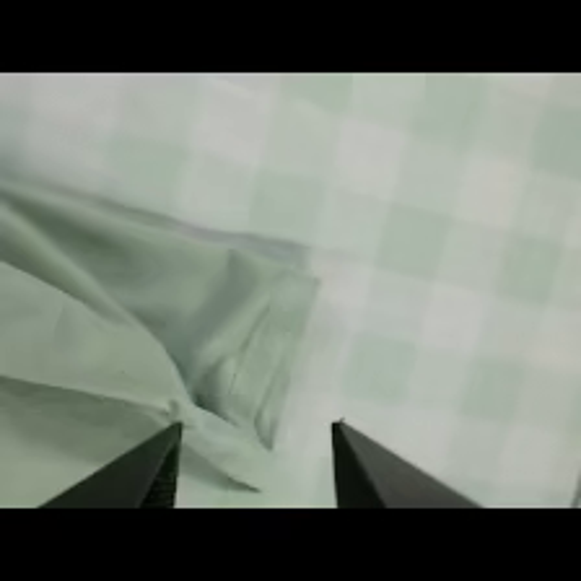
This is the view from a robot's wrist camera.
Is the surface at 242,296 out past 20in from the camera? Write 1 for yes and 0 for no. 0
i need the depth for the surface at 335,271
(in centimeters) 35.3cm
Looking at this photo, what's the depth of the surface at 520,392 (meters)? 0.387m
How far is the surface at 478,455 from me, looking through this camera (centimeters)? 38.8cm
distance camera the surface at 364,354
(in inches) 14.2in
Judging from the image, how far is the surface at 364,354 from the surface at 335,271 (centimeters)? 5.4cm
